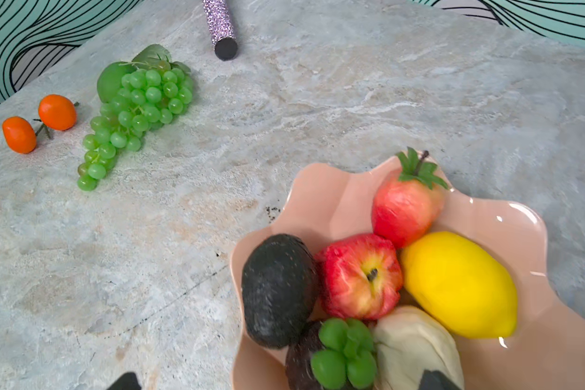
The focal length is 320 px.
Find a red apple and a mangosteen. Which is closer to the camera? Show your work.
Red apple: pixel (359, 277), depth: about 22.8 cm
Mangosteen: pixel (327, 380), depth: about 19.3 cm
Comparison: 19.3 < 22.8
Closer: mangosteen
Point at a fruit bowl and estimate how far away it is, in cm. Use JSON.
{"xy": [548, 369], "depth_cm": 21.3}
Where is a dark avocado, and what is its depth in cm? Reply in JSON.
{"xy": [275, 290], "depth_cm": 20.9}
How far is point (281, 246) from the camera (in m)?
0.23
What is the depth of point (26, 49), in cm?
53.4
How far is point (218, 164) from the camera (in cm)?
38.7
